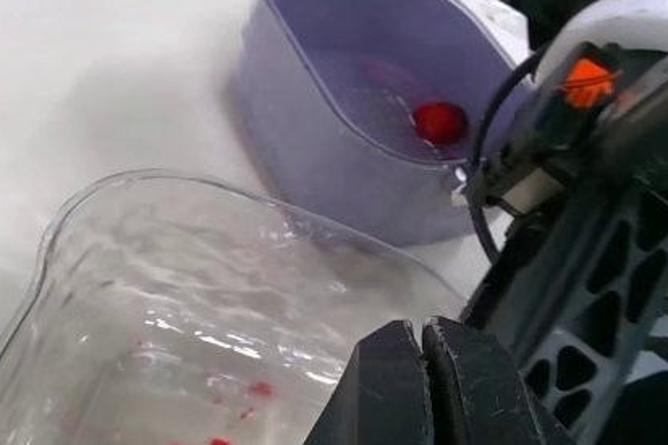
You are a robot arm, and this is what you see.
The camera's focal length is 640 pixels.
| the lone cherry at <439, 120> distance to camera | 0.384 m |
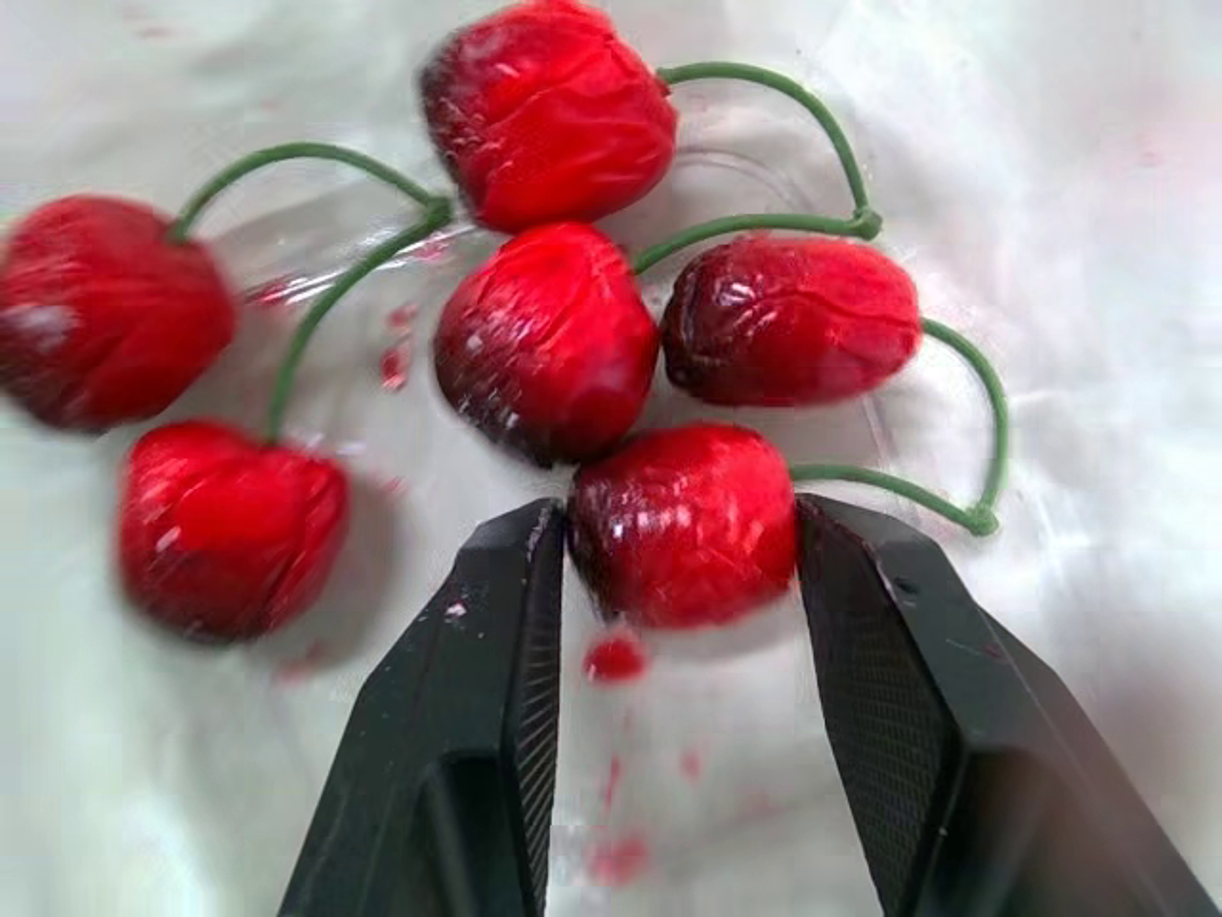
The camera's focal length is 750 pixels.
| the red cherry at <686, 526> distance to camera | 0.088 m |
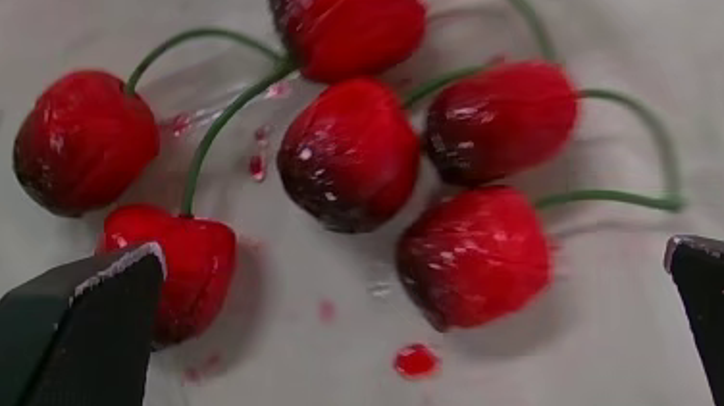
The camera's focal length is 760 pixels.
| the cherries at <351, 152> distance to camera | 0.146 m |
